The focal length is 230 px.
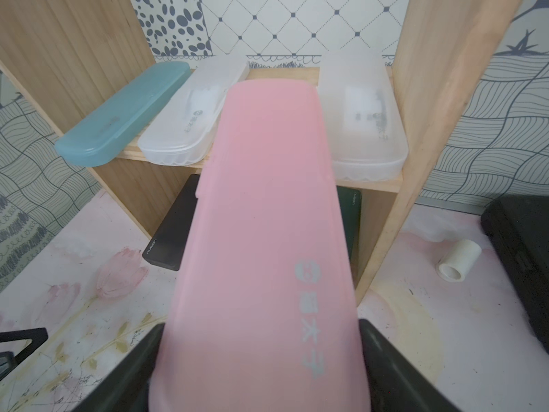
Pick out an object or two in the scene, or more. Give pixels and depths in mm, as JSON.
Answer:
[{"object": "small white cylinder", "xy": [459, 263], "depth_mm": 381}, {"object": "pink pencil case", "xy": [264, 232], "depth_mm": 107}]

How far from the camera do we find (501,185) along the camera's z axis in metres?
0.481

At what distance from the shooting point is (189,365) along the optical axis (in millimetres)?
79

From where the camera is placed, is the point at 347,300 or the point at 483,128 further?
the point at 483,128

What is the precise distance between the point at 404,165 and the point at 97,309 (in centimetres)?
55.5

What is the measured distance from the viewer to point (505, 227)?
0.420m

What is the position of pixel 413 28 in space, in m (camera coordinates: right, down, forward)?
(0.128, -0.154, 0.221)

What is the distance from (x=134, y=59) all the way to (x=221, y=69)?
14.9 cm

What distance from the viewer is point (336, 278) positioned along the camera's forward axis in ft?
0.321

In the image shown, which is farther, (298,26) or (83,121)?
(298,26)

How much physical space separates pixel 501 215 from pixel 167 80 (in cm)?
58.6

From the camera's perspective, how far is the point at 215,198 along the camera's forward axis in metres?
0.117

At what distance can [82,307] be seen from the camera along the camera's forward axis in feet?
1.426

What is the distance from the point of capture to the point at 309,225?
11.1 centimetres

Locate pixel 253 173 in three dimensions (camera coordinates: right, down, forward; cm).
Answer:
(-1.2, -1.7, 12.7)

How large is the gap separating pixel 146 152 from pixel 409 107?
24.6 centimetres

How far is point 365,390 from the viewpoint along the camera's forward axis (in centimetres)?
7.9

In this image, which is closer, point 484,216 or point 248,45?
point 248,45
